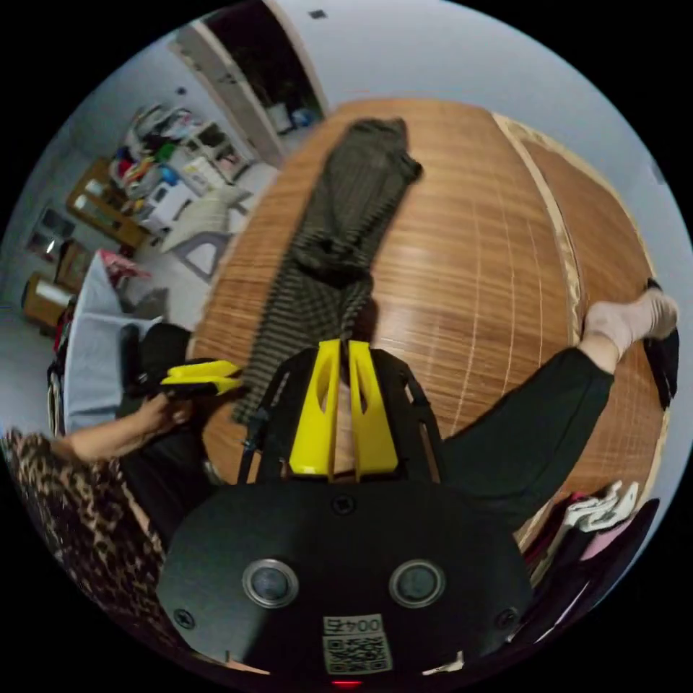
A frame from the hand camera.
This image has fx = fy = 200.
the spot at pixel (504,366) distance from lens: 28.0 centimeters
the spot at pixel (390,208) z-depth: 36.7 centimeters
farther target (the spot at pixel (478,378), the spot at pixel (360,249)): The spot at pixel (360,249)
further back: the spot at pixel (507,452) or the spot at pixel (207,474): The spot at pixel (207,474)
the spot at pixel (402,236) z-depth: 36.0 centimeters
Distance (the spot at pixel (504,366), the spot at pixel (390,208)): 38.4 centimeters
